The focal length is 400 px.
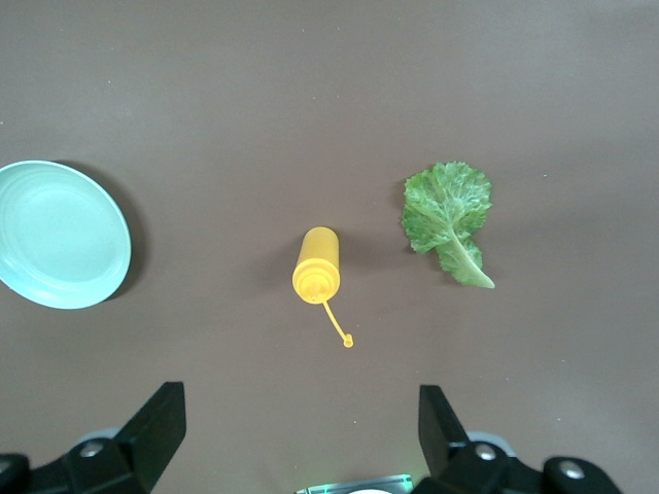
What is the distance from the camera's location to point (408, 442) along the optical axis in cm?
63.5

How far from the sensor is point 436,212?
1.616 ft

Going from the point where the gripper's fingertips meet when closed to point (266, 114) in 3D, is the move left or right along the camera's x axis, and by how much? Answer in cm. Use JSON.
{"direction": "left", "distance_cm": 6.8}

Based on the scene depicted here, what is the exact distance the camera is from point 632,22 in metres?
0.441

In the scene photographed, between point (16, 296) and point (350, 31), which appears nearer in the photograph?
point (350, 31)

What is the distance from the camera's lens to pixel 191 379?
23.69 inches

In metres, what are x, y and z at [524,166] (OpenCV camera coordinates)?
(0.240, -0.103, 0.494)

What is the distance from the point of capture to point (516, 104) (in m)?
0.470

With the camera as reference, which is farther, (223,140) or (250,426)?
(250,426)

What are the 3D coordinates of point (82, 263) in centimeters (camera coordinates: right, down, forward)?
(-33.9, 2.1, 53.8)

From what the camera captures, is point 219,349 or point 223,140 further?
point 219,349

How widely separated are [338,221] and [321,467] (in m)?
0.421

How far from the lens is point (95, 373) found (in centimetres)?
60.1

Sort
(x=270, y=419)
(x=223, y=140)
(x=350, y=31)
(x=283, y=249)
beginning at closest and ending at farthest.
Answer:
(x=350, y=31)
(x=223, y=140)
(x=283, y=249)
(x=270, y=419)

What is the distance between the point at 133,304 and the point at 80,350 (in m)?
0.121

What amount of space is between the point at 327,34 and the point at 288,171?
0.162m

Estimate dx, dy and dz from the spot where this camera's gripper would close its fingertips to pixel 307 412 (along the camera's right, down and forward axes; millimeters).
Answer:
(-28, 195, 455)

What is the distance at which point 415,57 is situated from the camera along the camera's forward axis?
455mm

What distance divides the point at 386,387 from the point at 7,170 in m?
0.580

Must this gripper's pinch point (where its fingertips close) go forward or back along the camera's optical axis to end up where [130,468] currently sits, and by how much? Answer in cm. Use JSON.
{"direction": "back", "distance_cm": 5.6}

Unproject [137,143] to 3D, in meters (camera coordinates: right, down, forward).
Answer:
(-0.241, -0.130, 0.490)

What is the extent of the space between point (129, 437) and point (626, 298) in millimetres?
641

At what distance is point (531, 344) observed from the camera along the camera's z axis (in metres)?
0.575

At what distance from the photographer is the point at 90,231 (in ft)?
1.715

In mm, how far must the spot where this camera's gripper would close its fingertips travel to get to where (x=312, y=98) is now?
389

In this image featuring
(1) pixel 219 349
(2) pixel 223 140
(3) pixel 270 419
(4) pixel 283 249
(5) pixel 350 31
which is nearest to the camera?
(5) pixel 350 31

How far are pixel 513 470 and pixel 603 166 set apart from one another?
1.690 feet
